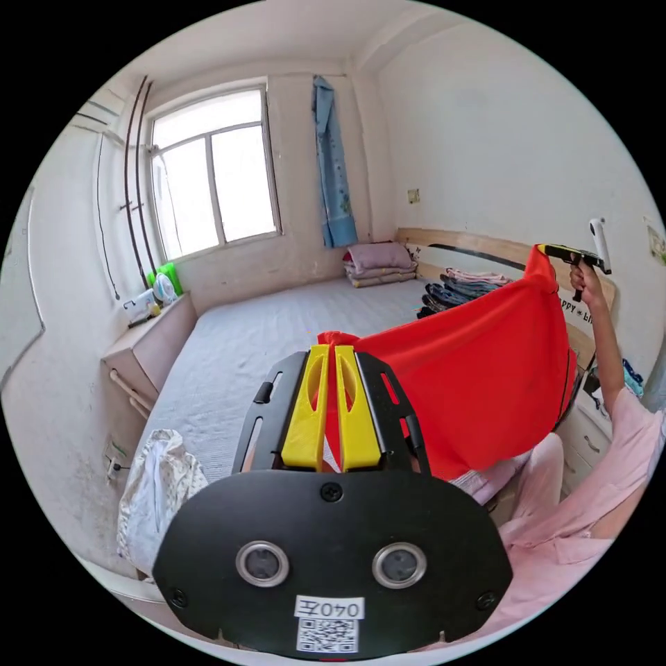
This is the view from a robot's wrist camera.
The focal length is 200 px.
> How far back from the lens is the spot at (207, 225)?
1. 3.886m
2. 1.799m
2. 1.799m
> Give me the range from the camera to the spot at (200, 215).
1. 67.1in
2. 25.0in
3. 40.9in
1. 67.1in
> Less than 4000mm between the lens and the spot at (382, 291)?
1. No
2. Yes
2. Yes
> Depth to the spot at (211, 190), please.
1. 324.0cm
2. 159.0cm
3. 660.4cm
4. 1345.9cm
2. 159.0cm
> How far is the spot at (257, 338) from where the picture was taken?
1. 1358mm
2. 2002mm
1. 1358mm
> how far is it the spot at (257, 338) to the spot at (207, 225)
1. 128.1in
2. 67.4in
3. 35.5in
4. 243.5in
2. 67.4in
